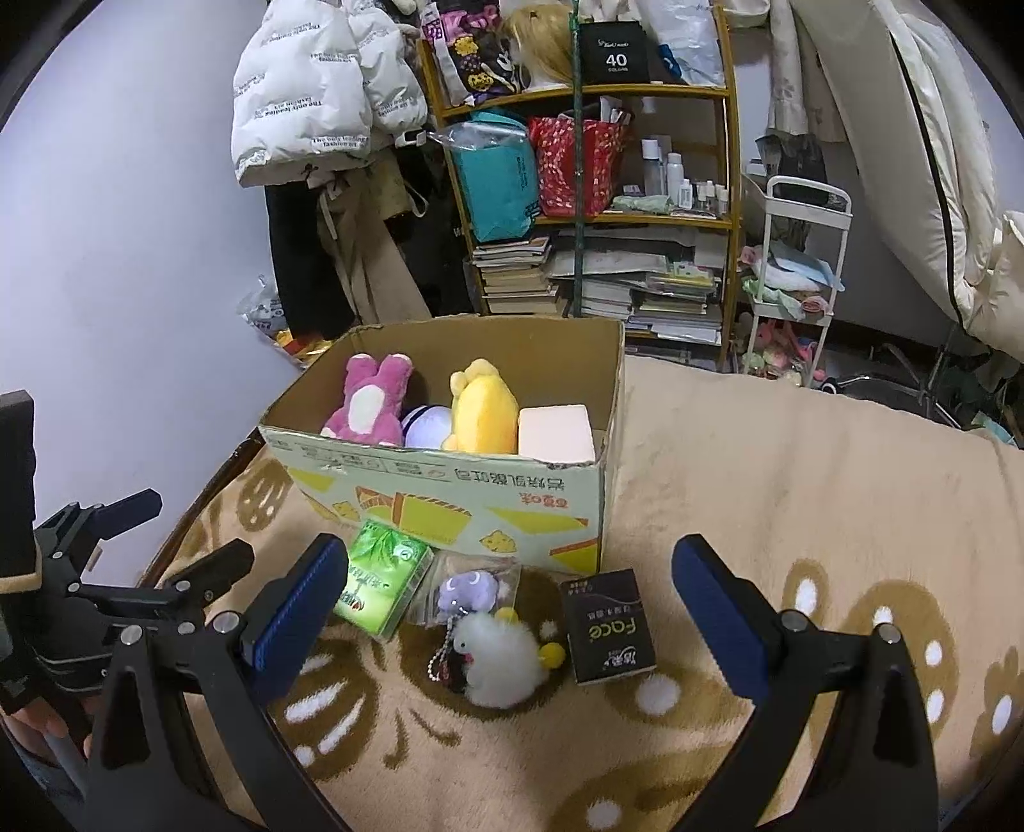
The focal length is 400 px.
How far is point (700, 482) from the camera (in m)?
0.28
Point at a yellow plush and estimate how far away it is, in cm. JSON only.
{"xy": [483, 406], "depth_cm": 26.4}
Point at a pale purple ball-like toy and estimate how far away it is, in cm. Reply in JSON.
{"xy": [425, 425], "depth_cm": 30.8}
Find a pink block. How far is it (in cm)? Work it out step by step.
Pixel: (555, 432)
Edge pixels: (518, 435), (592, 435)
Span in pixels = 592 - 518 = 74 px
Physical span ≈ 5.0 cm
Distance from the camera = focal length × physical span / span in pixels = 400 × 5.0 / 74 = 27.0 cm
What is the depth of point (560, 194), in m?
0.80
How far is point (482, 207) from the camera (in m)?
0.84
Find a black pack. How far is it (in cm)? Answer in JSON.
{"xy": [611, 630], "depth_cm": 19.3}
